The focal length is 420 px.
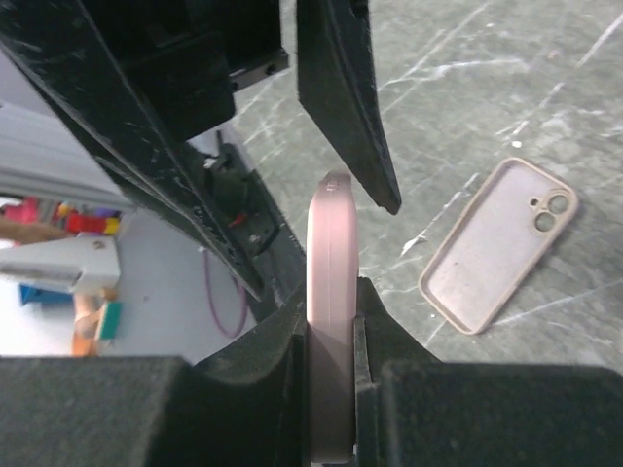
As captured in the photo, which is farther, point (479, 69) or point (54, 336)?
point (54, 336)

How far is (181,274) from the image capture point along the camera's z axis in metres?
0.74

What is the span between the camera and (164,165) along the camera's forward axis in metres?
0.13

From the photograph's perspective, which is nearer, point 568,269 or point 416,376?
point 416,376

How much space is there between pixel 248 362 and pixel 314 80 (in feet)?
0.43

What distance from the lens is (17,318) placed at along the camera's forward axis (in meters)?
2.31

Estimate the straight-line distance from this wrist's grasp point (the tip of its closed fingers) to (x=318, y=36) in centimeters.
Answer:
9.0

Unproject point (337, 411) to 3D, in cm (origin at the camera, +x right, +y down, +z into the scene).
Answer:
(0.6, 4.1, 9.8)

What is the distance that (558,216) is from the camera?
32.1cm

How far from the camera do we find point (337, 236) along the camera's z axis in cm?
10.2

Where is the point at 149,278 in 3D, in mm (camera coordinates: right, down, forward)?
(-299, 84, 820)

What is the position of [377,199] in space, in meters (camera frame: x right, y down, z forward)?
(0.029, -0.015, 0.181)

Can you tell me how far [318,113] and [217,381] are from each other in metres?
0.16

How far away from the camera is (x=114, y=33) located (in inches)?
5.09

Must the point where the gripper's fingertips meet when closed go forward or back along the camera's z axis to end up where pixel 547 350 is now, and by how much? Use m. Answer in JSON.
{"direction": "forward", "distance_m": 0.167}

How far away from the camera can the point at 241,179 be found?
623 mm

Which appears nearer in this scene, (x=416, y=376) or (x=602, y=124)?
(x=416, y=376)

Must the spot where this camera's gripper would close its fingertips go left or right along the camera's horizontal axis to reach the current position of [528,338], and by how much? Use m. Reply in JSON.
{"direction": "right", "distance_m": 0.167}

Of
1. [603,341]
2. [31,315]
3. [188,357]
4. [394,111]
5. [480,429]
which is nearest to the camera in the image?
[480,429]

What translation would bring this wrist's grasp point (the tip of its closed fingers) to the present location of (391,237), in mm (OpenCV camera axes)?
(75, -13, 290)

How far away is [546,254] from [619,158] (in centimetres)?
9.1

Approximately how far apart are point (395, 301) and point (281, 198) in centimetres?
23.0

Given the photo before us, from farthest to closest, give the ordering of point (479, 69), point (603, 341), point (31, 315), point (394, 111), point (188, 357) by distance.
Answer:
point (31, 315)
point (188, 357)
point (394, 111)
point (479, 69)
point (603, 341)

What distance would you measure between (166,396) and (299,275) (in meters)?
0.49

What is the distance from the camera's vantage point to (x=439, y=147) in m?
0.41

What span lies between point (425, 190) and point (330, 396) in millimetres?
347

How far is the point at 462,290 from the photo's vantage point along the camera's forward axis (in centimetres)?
37.1
